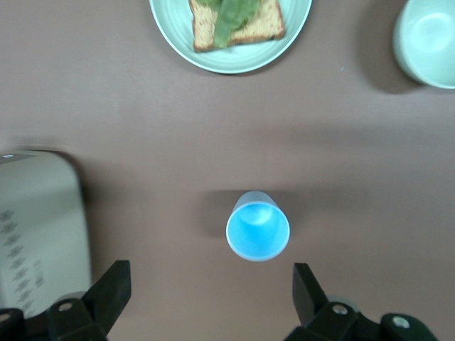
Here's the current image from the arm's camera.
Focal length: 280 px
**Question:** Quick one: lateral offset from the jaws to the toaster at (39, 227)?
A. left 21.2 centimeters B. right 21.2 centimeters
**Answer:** A. left 21.2 centimeters

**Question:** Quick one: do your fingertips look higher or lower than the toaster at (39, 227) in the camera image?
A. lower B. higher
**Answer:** A. lower

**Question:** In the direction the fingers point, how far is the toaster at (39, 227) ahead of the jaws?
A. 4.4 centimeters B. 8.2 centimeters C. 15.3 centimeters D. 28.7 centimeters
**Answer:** C. 15.3 centimeters

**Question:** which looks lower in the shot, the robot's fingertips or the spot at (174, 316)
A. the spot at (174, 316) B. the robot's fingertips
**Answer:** A. the spot at (174, 316)

